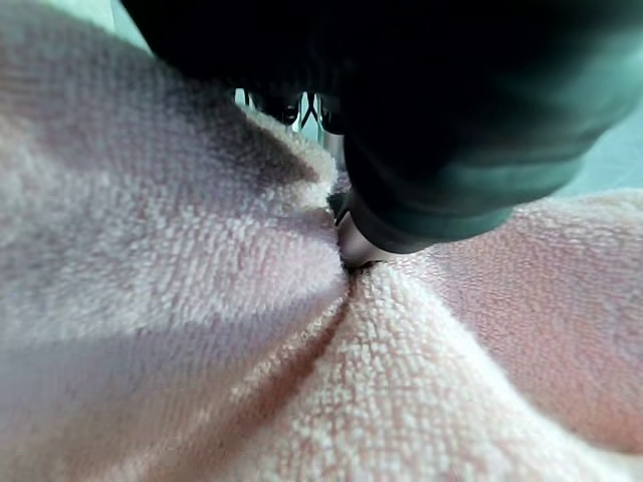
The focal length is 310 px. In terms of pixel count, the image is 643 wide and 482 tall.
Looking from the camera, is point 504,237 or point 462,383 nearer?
point 462,383

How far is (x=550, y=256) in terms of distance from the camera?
0.091m

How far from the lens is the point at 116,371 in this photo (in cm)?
8.4

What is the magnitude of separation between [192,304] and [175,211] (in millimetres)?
25

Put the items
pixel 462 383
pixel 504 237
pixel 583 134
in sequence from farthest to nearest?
1. pixel 504 237
2. pixel 462 383
3. pixel 583 134

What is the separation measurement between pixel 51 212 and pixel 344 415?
0.252 ft

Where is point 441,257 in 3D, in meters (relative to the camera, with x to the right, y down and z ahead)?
(0.036, 0.000, 0.097)

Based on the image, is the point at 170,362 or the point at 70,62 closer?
the point at 70,62

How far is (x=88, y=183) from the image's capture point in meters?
0.069

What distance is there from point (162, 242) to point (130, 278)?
0.012 meters

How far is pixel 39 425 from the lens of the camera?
7.9 cm

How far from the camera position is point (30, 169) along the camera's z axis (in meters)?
0.061

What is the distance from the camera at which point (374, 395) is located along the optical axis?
74 mm

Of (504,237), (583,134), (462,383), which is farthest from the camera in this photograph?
(504,237)

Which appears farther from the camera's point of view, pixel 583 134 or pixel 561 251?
pixel 561 251

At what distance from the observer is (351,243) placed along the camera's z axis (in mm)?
82

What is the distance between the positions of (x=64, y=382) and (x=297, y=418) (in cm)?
5.9

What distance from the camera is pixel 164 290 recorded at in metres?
0.081

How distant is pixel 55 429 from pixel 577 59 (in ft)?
0.431

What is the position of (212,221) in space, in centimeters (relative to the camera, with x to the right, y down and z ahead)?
(-3.0, -1.0, 8.3)

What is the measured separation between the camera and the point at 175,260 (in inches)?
3.17

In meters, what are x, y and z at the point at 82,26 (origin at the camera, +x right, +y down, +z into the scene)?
(-0.049, -0.046, 0.062)

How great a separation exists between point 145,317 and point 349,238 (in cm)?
5.7
